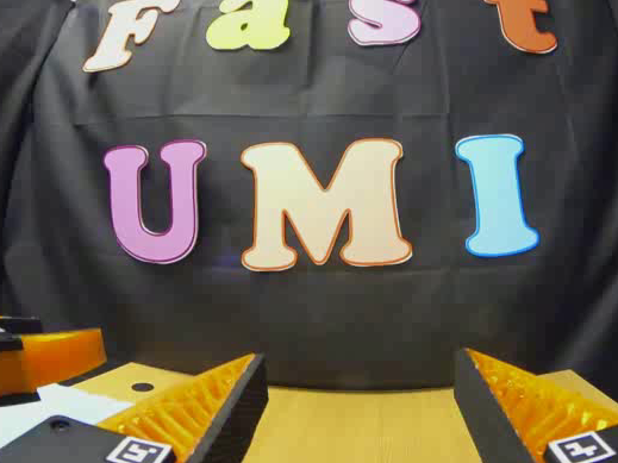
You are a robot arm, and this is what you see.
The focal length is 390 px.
Let me check the distance from pixel (535, 20) to pixel (289, 313). Use cm.
111.0 cm
Determine whether pixel (230, 97) is positioned at a distance of less than 100 cm from the camera.
yes
What depth does the camera see pixel (147, 321) at (cm)?
87.0 cm
What is the depth value of pixel (535, 20) (cm)?
77.2 cm
Please report the distance between the lens and pixel (242, 343). Use cm.
83.9 cm
